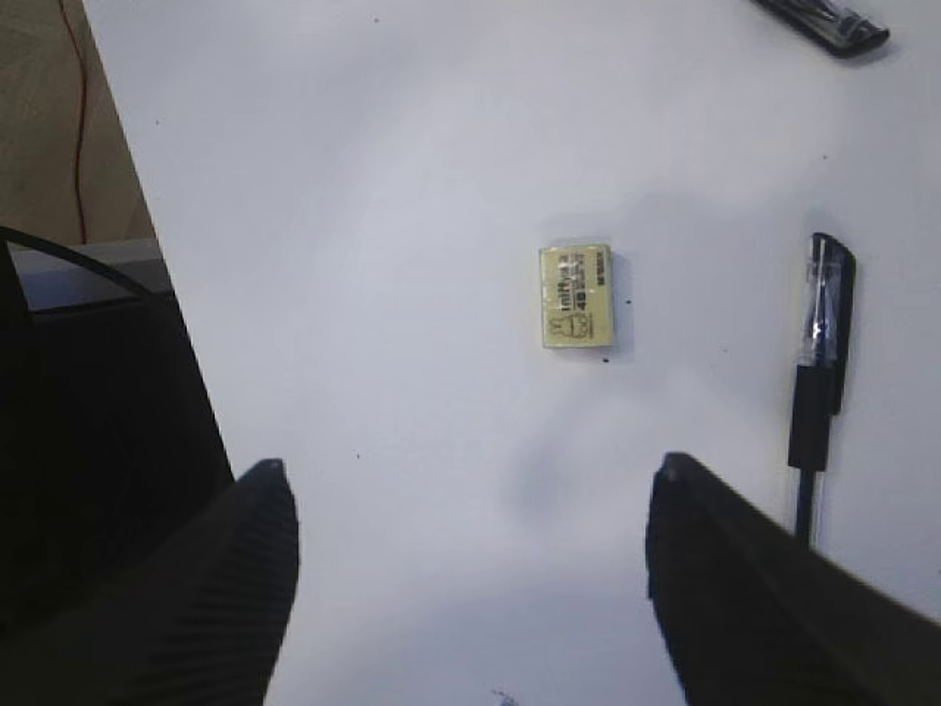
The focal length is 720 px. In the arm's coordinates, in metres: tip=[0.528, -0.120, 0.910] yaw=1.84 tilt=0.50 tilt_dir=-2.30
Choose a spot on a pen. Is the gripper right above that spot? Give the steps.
Pen: at (818, 353)
Where the gripper would land: (564, 398)
Error right in the image ≈ 0.074 m
Error up in the image ≈ 0.016 m
Image right, in the arm's axes = (cos(yaw), sin(yaw)) = (cos(1.84), sin(1.84)) = (-0.266, 0.964)
Image up, in the arm's axes = (-sin(yaw), cos(yaw)) = (-0.964, -0.266)
Move = error right × image right + error up × image up = 0.074 × (-0.266, 0.964) + 0.016 × (-0.964, -0.266) = (-0.035, 0.067) m
New position = tip + move = (0.528, -0.120) + (-0.035, 0.067) = (0.493, -0.053) m
Length of the move = √((-0.035)² + 0.067²) = 0.076 m
Lined up (within 0.02 m)? 0.076 ≥ 0.02, so no
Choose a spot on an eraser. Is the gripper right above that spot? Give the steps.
Eraser: at (577, 297)
Where the gripper would land: (564, 398)
Error right in the image ≈ 0.005 m
Error up in the image ≈ 0.033 m
Image right, in the arm's axes = (cos(yaw), sin(yaw)) = (cos(1.84), sin(1.84)) = (-0.266, 0.964)
Image up, in the arm's axes = (-sin(yaw), cos(yaw)) = (-0.964, -0.266)
Move = error right × image right + error up × image up = 0.005 × (-0.266, 0.964) + 0.033 × (-0.964, -0.266) = (-0.033, -0.004) m
New position = tip + move = (0.528, -0.120) + (-0.033, -0.004) = (0.495, -0.124) m
Length of the move = √((-0.033)² + (-0.004)²) = 0.033 m
Lined up (within 0.02 m)? 0.033 ≥ 0.02, so no
